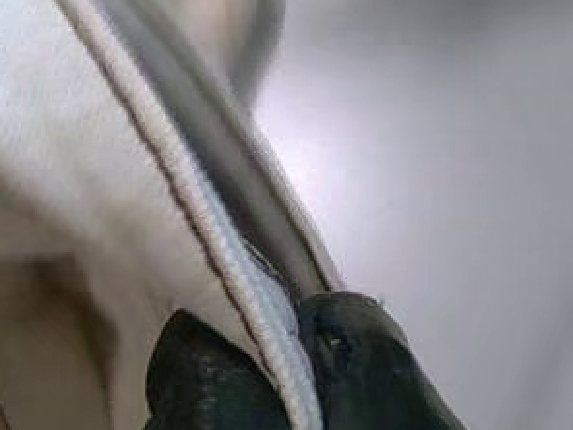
Q: What depth would a depth sensor at the camera report for the point at (463, 55)? Measure in mm. A rough figure will do. Tell me briefly.
A: 342 mm from the camera.
Q: Camera-to-point at (93, 198) range? Measure in mm. A rough figure will do. Tell me briefly.
A: The depth is 74 mm.
Q: Can you tell if the point at (171, 243) is closer to the camera than the point at (428, 95)? Reply YES or NO.
A: YES.
Q: Please identify which of the point at (562, 386) and the point at (161, 204) is nearest the camera. Tell me briefly.
A: The point at (161, 204) sits closer.
Q: Estimate the camera's range to the point at (101, 175). Measure in mm. A rough figure will do. Tell me briefly.
A: That's 73 mm.
